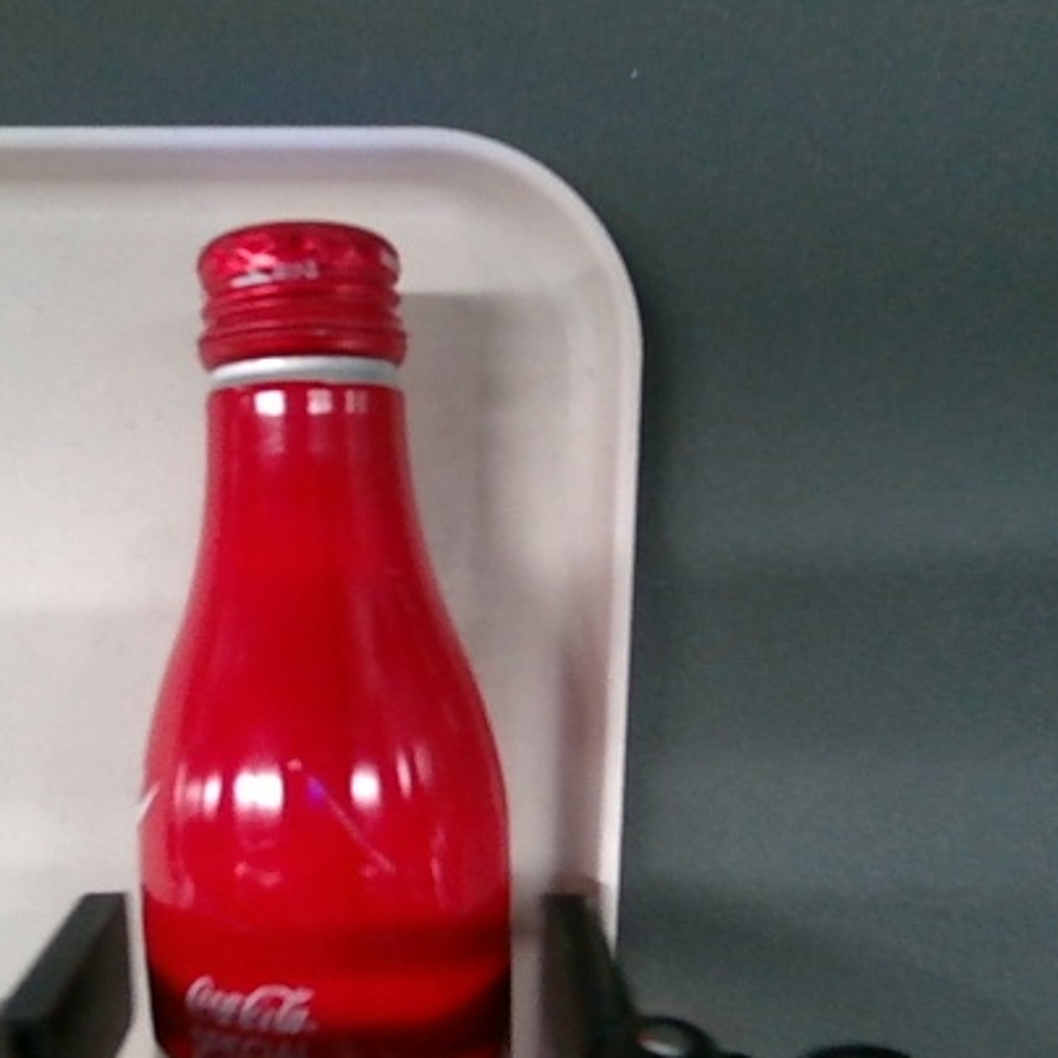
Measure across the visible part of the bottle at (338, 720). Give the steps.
Actual size ≈ 4.6 cm
Endpoints: (152, 726), (484, 717)
Size in the image = √((484 − 152)² + (726 − 717)²) = 332 px
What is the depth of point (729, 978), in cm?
17.1
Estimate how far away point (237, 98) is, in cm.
16.8
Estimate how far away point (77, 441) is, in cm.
17.1
